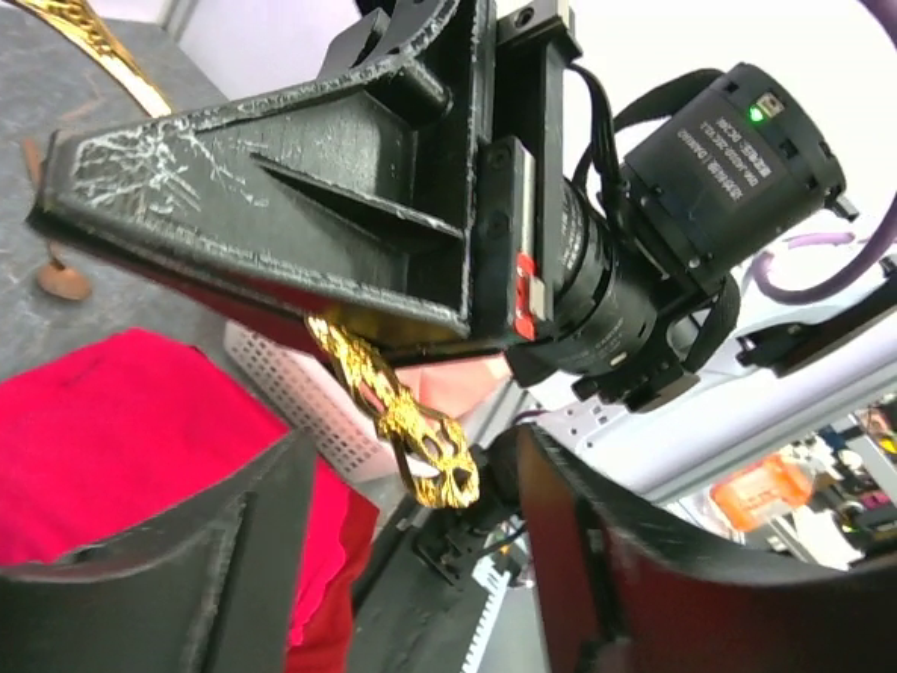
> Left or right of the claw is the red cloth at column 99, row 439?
left
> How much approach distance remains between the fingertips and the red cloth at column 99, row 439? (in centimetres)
14.5
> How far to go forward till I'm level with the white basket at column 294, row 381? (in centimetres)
24.8
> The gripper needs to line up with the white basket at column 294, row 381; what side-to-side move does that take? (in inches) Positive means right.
-4.4
